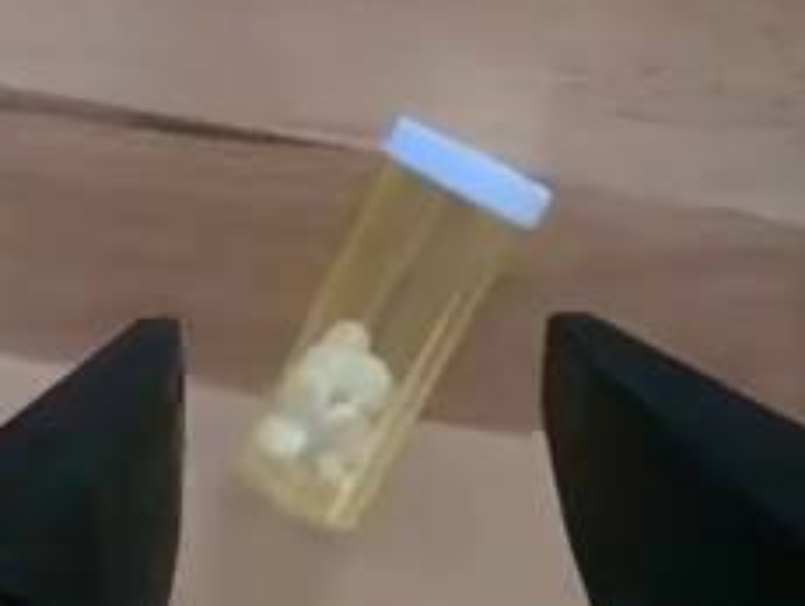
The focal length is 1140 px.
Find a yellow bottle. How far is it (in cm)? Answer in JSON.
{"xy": [449, 204], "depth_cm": 19.7}
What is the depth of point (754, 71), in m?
0.200
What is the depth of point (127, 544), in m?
0.079
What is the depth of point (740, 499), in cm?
7.0
